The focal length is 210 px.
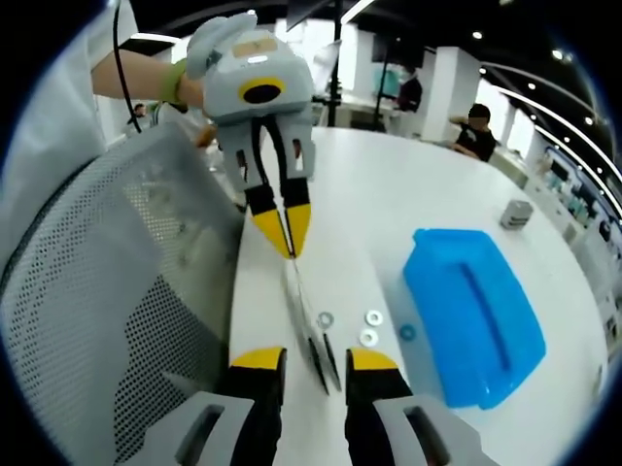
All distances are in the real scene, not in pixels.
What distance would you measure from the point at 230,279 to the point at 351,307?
0.133 m

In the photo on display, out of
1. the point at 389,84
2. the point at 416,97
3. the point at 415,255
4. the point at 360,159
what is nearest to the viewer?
the point at 415,255

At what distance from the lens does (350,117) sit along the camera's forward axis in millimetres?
2272

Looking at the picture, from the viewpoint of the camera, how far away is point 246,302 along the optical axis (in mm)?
176

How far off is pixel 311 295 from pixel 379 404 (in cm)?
13.8

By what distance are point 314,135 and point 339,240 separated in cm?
44.7

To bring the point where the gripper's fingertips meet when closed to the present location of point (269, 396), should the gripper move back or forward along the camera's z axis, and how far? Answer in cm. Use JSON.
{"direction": "back", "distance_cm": 6.5}

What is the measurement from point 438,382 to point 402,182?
35.3 centimetres

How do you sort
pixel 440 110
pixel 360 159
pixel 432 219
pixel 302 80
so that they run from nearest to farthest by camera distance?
pixel 302 80 → pixel 432 219 → pixel 360 159 → pixel 440 110

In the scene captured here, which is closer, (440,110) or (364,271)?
(364,271)

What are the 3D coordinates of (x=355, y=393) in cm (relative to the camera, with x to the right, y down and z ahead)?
(1.5, 5.4, 6.1)

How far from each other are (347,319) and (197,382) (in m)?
0.145

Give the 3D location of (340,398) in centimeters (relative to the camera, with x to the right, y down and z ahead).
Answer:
(2.0, 11.2, 12.3)

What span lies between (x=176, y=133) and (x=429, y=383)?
13.74 inches

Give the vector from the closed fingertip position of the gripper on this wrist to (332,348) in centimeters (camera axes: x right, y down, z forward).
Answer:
(1.1, 1.9, 2.7)

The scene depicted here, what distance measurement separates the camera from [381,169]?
0.401 metres

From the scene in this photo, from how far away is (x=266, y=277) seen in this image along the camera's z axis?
0.197 metres

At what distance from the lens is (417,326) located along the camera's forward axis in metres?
0.166

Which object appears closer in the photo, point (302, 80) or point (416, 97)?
point (302, 80)

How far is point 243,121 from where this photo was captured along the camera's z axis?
13.4cm

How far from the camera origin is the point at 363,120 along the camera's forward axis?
87.77 inches

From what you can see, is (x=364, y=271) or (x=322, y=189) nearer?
(x=364, y=271)

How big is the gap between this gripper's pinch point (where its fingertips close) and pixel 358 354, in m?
0.038

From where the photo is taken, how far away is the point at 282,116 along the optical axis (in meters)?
0.141

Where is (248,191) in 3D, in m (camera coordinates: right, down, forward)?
(-0.052, -0.045, 0.155)

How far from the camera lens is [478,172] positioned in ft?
1.830

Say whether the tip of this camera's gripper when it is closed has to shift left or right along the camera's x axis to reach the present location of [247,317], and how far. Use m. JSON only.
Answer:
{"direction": "left", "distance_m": 0.061}
